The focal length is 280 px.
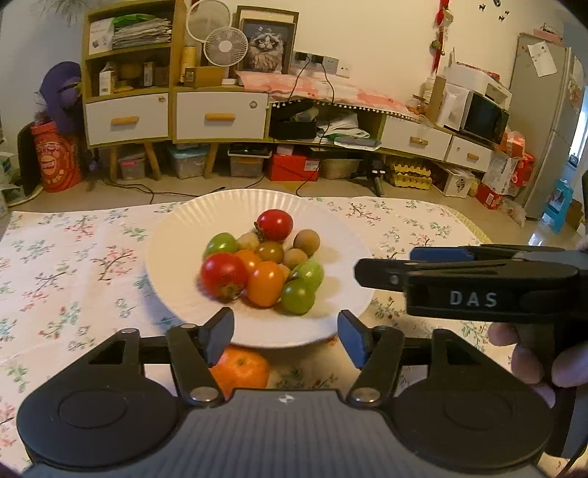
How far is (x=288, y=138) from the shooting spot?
3.568ft

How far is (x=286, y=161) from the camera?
1.162 meters

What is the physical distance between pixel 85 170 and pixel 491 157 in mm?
2401

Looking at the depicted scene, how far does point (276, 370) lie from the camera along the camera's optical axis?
0.200 m

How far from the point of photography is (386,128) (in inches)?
44.63

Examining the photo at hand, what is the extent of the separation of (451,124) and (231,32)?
1.210 m

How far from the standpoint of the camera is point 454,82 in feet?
3.715

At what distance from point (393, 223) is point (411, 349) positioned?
32.6 centimetres

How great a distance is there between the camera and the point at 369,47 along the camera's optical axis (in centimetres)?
108.8

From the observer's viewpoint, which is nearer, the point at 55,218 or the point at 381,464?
the point at 381,464

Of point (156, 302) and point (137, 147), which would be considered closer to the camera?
point (156, 302)

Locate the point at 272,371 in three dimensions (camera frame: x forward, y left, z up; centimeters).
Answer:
(19.9, 1.1, -9.2)

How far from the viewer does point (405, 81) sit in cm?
123.2

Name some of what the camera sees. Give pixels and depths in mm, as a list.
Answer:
- orange fruit (241, 371): 164 mm
- white plate (176, 235): 253 mm
- tabletop (66, 257): 247 mm

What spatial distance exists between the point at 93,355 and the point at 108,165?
1273mm

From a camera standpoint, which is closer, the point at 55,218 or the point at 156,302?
the point at 156,302

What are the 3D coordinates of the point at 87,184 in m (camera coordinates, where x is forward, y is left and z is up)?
(1.018, 0.939, 0.321)

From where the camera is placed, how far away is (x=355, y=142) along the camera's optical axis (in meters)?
1.130
